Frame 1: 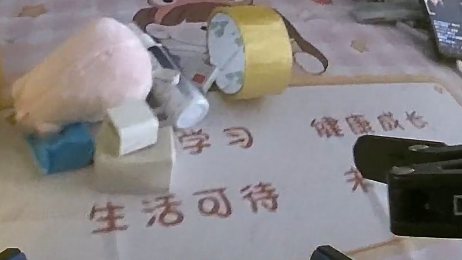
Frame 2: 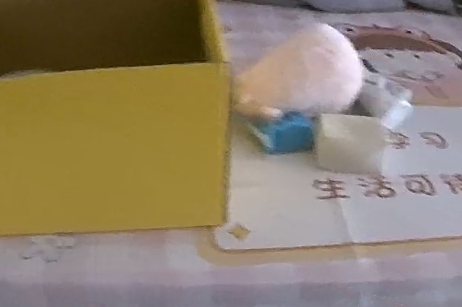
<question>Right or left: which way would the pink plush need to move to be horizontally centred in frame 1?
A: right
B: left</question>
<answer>A</answer>
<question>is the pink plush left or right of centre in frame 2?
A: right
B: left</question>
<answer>A</answer>
